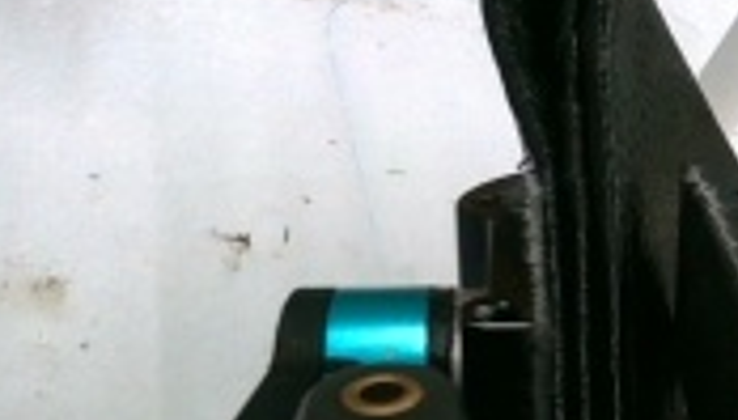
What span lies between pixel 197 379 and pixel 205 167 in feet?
0.234

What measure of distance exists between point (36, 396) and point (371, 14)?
0.183 meters

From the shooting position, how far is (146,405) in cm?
23.5

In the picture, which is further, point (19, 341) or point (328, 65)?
point (328, 65)

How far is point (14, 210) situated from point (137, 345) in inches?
2.04

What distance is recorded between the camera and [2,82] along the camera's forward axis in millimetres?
292

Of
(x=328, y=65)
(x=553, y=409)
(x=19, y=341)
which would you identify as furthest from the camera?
(x=328, y=65)

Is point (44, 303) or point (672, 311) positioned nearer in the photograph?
point (672, 311)

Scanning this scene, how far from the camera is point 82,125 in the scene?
28.7 cm

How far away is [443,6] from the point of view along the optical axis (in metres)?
0.363

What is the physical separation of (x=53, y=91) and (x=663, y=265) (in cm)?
22.5

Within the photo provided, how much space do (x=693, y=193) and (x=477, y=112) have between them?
0.227 m

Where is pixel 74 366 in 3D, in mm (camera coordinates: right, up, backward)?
(-70, -39, -238)

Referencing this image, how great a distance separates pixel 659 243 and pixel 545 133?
0.021 metres

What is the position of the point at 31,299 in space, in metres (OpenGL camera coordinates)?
(-0.082, -0.023, -0.248)

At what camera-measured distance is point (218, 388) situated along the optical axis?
0.241 meters

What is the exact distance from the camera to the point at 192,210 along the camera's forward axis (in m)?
0.276

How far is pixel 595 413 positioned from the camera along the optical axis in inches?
3.69

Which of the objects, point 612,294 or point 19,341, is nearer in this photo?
point 612,294

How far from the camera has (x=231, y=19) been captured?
330mm

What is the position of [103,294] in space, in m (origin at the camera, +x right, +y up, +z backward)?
(-0.066, -0.023, -0.252)

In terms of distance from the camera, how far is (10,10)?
0.310 metres

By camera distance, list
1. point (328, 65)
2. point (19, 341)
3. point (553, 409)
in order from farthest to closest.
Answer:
point (328, 65) → point (19, 341) → point (553, 409)
